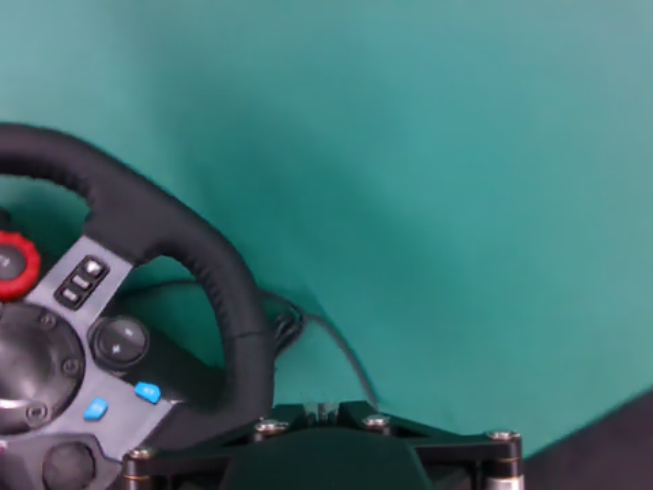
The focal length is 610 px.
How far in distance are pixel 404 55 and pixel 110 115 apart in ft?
0.73

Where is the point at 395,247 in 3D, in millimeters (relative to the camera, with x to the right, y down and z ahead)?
(53, 2, 475)

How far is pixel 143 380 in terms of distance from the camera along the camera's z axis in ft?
1.12

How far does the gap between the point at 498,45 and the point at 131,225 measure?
28.6 cm

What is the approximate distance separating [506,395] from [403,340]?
9.5 centimetres

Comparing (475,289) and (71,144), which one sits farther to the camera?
(475,289)

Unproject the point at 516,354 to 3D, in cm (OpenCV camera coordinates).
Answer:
(15.1, 8.7, 48.7)

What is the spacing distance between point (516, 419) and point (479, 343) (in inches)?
2.82

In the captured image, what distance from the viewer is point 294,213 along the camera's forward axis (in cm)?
47.2

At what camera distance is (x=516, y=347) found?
0.49m

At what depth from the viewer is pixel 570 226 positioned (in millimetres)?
468

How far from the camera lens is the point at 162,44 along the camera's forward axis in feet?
1.48

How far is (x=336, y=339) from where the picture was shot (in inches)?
19.29

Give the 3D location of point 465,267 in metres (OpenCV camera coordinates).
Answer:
(0.108, 0.017, 0.476)

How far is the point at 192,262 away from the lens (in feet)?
1.17

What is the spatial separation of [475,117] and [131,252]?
0.26 metres

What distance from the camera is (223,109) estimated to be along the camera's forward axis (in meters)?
0.46

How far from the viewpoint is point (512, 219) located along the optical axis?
468 millimetres

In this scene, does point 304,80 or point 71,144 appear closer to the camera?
point 71,144

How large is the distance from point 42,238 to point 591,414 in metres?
0.46

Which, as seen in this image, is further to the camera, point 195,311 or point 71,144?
point 195,311
